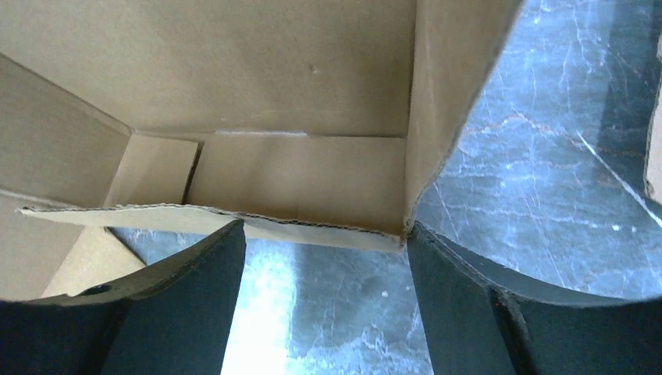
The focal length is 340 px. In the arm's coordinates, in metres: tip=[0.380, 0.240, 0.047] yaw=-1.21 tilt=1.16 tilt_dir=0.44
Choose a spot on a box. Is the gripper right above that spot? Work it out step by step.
Box: pixel (198, 113)
Going straight down, the gripper lands at: (332, 232)
Error right in the image ≈ -0.075 m
Error up in the image ≈ 0.066 m
Image right, in the arm's axes = (cos(yaw), sin(yaw)) = (cos(-1.21), sin(-1.21)) = (0.353, -0.936)
Image up, in the arm's axes = (-sin(yaw), cos(yaw)) = (0.936, 0.353)
Move = error right × image right + error up × image up = -0.075 × (0.353, -0.936) + 0.066 × (0.936, 0.353) = (0.035, 0.093) m
New position = tip + move = (0.380, 0.240) + (0.035, 0.093) = (0.415, 0.333) m
Distance to move = √(0.035² + 0.093²) = 0.099 m
Lined up (within 0.02 m)? 0.099 ≥ 0.02, so no
